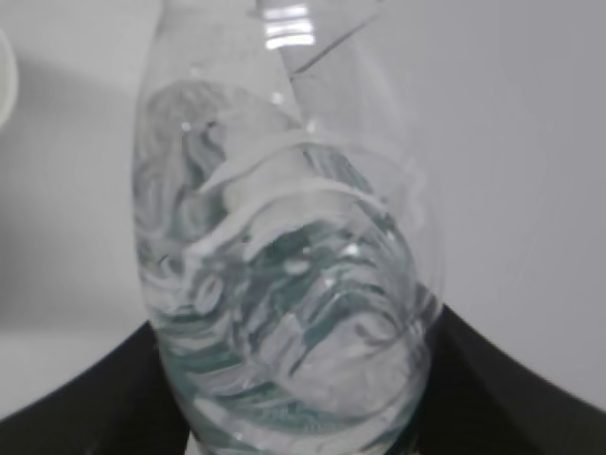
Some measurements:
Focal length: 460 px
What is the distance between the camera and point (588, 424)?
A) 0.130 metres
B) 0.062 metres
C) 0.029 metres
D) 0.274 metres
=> B
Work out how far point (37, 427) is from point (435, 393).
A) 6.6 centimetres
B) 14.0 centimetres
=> A
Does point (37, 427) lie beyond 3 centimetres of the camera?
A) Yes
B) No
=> A
